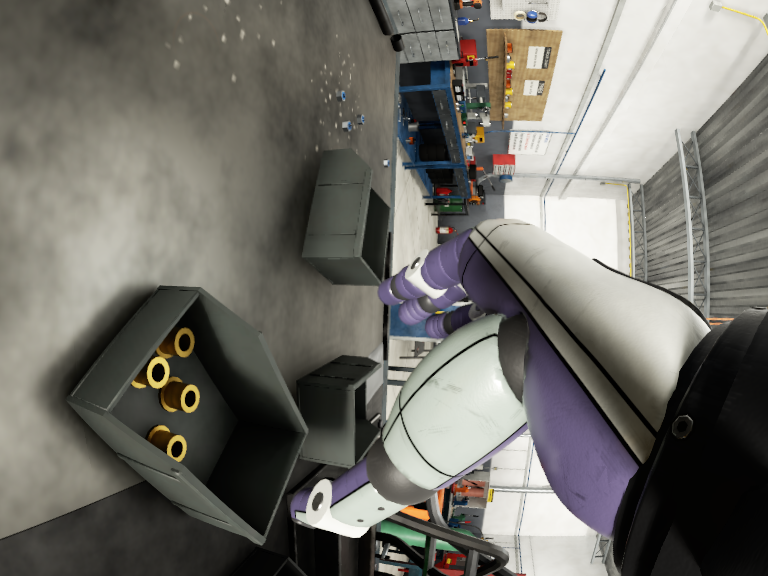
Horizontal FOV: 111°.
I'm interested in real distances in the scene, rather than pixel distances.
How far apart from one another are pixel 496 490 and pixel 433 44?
911.3 cm

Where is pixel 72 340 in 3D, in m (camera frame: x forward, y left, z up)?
(0.191, 0.192, -0.032)

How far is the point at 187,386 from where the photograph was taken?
26.6 centimetres

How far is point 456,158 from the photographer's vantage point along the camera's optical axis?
503.1cm

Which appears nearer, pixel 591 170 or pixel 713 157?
pixel 713 157

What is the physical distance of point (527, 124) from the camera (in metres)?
5.164

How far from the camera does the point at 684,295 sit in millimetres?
5024

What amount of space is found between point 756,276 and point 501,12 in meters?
3.851

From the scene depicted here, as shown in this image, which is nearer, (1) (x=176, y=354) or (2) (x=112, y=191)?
(2) (x=112, y=191)

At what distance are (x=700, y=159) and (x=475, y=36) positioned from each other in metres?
3.876

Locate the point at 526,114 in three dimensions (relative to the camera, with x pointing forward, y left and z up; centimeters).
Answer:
(481.5, -194.0, 236.2)

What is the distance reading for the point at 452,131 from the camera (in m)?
4.186

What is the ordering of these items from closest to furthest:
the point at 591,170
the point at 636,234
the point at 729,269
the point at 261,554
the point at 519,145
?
the point at 261,554 < the point at 729,269 < the point at 519,145 < the point at 591,170 < the point at 636,234

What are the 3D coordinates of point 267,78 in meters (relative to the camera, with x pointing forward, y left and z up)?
(0.391, 0.131, 0.236)

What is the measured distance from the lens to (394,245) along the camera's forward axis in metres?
5.100

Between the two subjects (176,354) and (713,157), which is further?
(713,157)

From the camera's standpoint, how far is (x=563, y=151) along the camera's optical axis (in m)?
5.868

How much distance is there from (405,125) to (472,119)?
115.6 cm

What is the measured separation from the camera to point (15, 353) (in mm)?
150

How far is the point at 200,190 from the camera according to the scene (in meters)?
0.309

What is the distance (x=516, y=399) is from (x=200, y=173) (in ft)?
1.047

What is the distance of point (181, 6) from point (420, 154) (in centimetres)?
572.7

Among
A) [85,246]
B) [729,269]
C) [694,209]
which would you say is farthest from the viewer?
[694,209]
